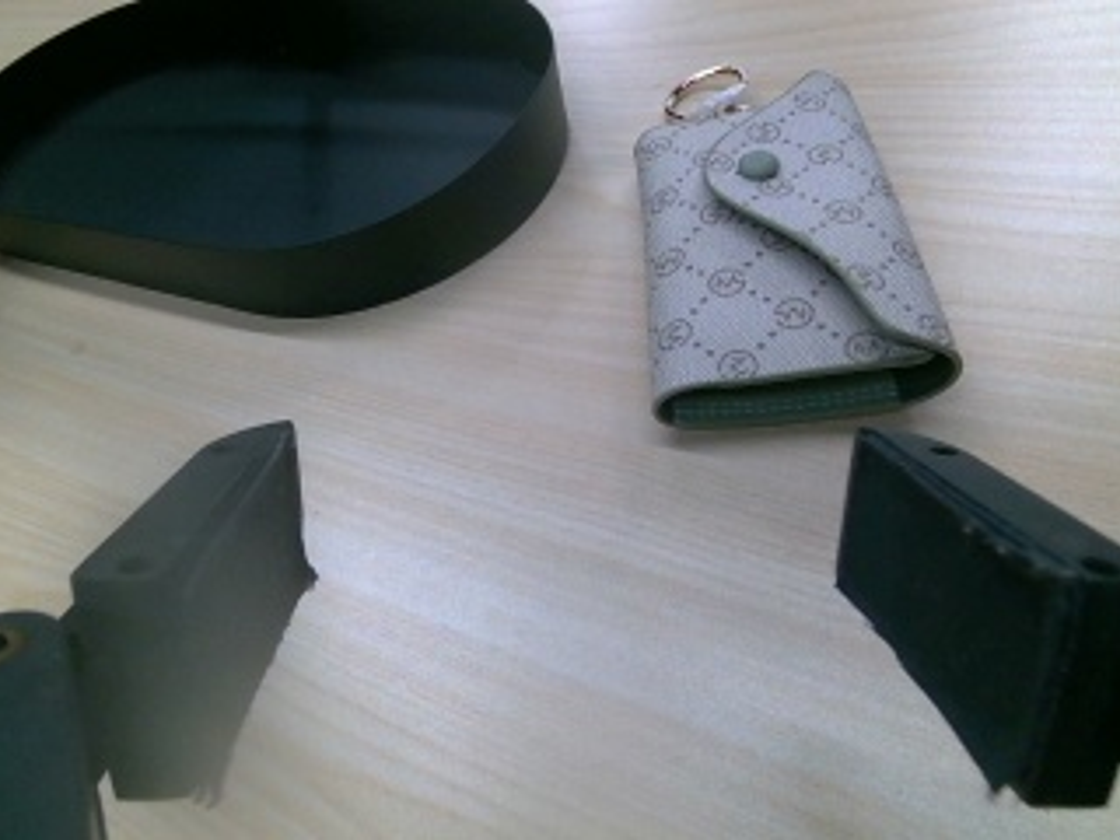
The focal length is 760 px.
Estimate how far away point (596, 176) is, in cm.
25.3
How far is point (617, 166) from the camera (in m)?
0.253
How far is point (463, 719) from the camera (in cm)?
15.7
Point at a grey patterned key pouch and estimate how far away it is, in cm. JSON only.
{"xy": [799, 334], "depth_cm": 17.0}
